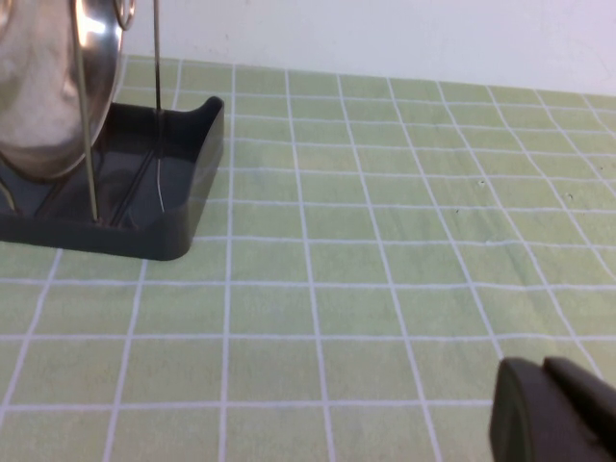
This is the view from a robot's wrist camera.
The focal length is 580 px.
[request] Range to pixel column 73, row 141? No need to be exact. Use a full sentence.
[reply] Looking through the camera, pixel column 73, row 141 is about 38 cm away.
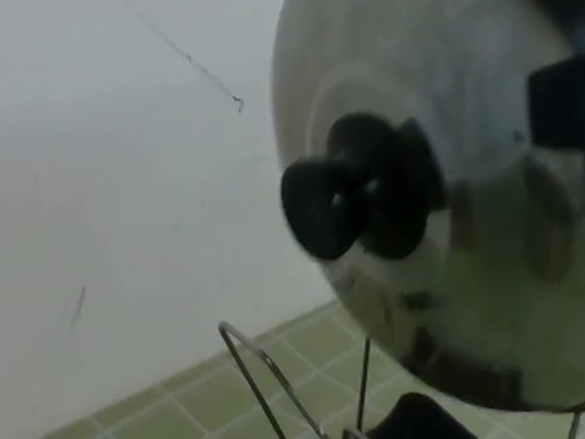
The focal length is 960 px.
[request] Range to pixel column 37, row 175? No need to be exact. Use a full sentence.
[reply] Looking through the camera, pixel column 37, row 175 is about 52 cm away.
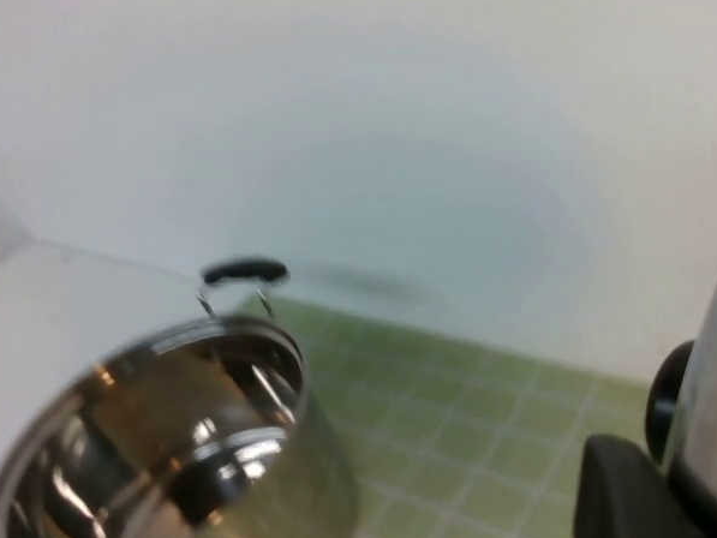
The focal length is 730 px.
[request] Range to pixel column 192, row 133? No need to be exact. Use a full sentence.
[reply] Looking through the camera, pixel column 192, row 133 is about 66 cm away.
